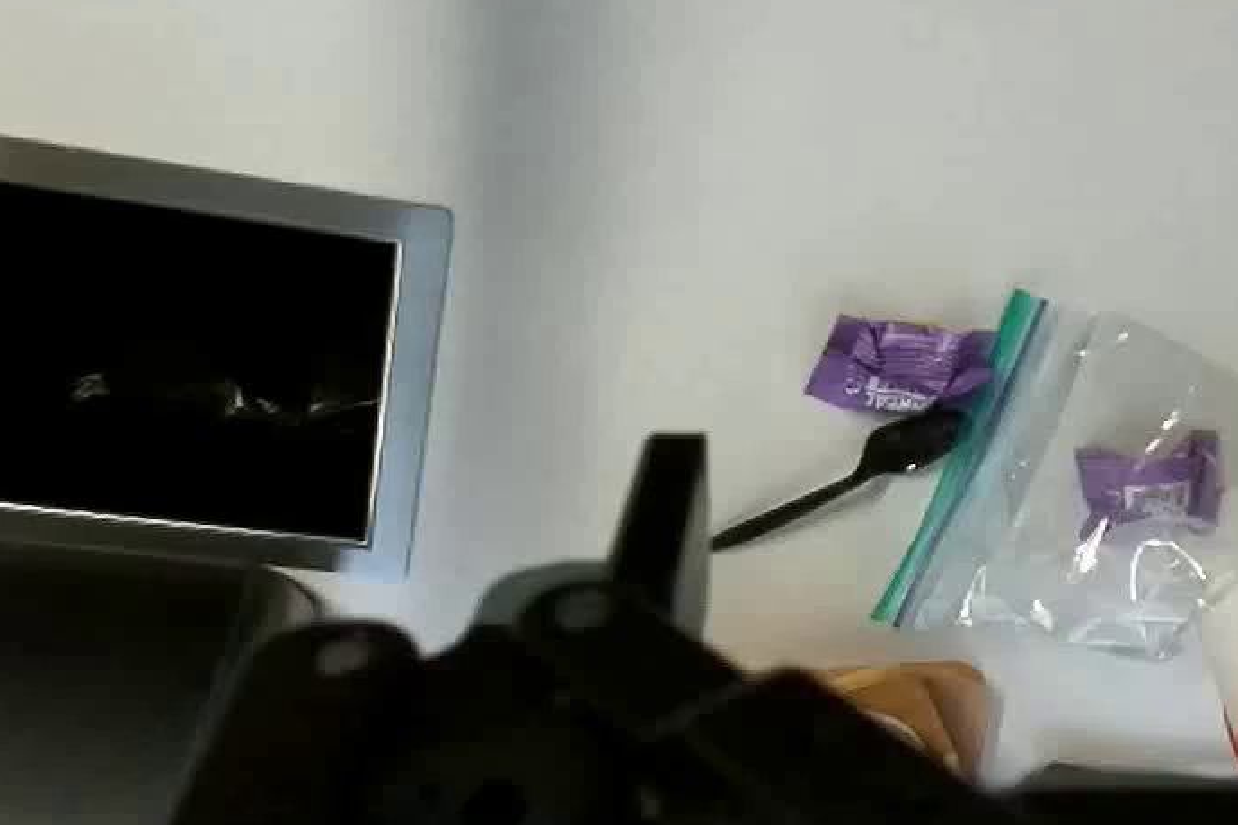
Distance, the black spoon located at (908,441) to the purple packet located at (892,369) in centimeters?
4.0 cm
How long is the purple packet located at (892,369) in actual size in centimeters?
7.2 cm
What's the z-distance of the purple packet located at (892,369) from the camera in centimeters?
53.7 cm
